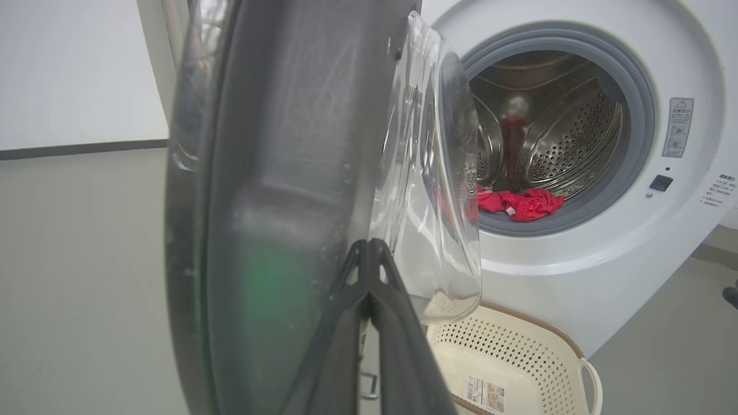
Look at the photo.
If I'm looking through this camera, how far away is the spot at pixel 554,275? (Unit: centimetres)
50.0 cm

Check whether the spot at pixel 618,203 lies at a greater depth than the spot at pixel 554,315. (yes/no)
No

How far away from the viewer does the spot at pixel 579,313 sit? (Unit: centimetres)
51.7 cm

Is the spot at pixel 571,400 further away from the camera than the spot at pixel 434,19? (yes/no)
Yes

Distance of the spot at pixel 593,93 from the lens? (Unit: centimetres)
59.7 cm

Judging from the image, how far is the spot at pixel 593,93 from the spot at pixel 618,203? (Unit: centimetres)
31.4 cm

